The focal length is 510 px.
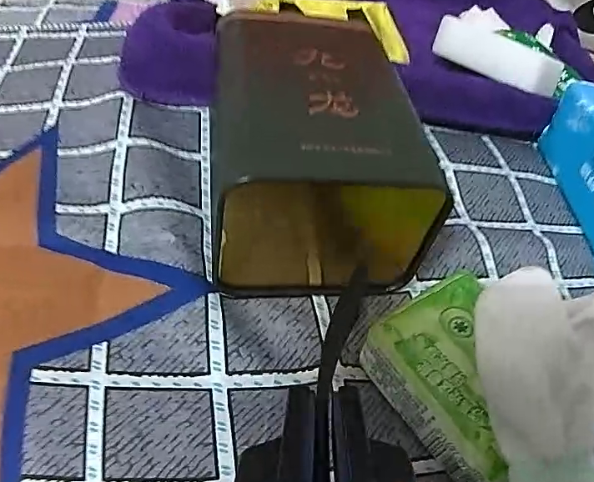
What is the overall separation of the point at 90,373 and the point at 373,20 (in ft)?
0.87

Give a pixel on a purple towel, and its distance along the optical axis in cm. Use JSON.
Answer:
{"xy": [479, 85], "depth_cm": 27.8}

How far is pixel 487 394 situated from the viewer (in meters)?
0.14

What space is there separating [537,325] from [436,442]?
0.176 ft

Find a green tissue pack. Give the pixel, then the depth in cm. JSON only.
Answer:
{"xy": [429, 369], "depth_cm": 16.4}

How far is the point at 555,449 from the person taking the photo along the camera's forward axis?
134mm

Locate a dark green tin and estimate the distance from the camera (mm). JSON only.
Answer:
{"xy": [320, 160], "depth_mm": 162}

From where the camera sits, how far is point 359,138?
6.80 inches

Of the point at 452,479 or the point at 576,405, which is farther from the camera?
the point at 452,479

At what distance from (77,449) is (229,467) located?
51mm

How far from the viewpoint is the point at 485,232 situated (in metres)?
0.25

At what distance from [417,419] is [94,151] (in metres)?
0.19

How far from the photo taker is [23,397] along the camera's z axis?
152 millimetres

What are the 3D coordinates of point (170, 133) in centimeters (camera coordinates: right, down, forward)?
(-6.3, -5.4, 24.9)

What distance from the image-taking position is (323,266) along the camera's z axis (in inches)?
7.59

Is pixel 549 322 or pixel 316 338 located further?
pixel 316 338

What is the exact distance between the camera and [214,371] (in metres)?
0.17

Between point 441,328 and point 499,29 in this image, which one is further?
point 499,29

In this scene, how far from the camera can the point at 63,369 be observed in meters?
0.16

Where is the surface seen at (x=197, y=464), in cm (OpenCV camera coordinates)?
(-3.2, 7.1, 15.1)

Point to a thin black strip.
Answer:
[339,335]
